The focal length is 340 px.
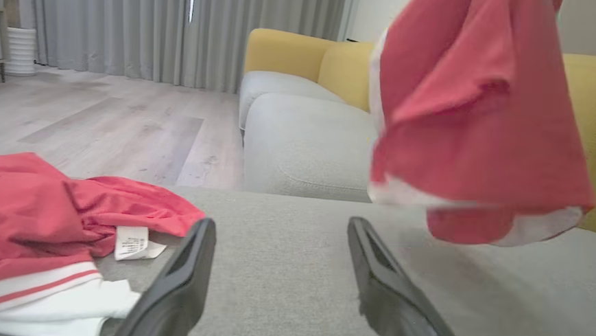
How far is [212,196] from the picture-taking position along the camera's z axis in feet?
1.352

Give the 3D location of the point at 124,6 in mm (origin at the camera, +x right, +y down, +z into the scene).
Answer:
(-1630, -1516, 3178)

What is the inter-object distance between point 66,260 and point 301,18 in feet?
11.880

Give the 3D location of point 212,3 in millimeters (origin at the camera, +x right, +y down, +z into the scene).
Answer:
(-823, -1565, 3309)

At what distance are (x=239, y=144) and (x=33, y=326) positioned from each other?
5.756ft

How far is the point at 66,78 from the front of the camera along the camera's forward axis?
2.786 meters

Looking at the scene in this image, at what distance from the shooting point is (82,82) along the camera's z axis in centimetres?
276.4

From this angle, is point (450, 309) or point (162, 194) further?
point (162, 194)

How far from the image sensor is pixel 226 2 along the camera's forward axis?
10.910ft

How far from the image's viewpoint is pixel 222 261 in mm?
277

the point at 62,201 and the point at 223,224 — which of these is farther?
the point at 223,224

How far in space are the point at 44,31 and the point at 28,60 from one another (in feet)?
2.444

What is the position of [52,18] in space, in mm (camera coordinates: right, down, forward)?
(-2294, -1407, 3085)

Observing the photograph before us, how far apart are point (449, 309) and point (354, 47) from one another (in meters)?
2.035

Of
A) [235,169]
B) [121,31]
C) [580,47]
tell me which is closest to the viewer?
[580,47]

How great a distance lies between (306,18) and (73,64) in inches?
92.15

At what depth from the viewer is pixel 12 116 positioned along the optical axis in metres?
1.648

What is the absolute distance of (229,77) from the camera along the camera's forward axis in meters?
3.543

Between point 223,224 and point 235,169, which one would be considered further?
point 235,169

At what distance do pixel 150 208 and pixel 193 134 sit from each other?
167.1 cm

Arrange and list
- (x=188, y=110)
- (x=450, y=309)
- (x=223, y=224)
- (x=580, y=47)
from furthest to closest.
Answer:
(x=188, y=110) > (x=580, y=47) > (x=223, y=224) > (x=450, y=309)

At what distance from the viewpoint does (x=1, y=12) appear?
2.165m

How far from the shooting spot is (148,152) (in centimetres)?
154.1
